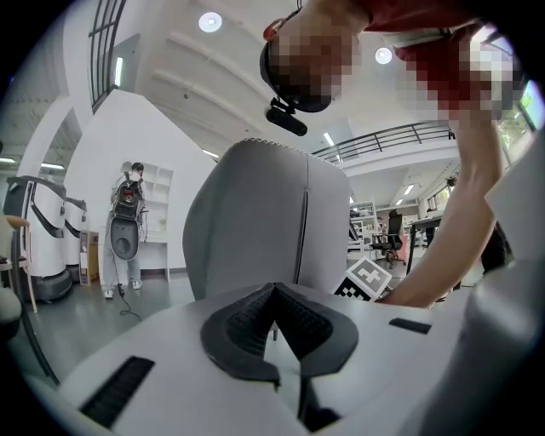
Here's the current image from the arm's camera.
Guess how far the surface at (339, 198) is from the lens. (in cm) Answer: Its depth is about 26.8 cm.
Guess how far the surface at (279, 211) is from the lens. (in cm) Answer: Its depth is about 21.3 cm.
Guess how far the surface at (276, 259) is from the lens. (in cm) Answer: Its depth is about 21.7 cm.
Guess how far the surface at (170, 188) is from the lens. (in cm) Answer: Its depth is about 193.6 cm.
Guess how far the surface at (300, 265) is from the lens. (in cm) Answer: Its depth is about 23.5 cm.
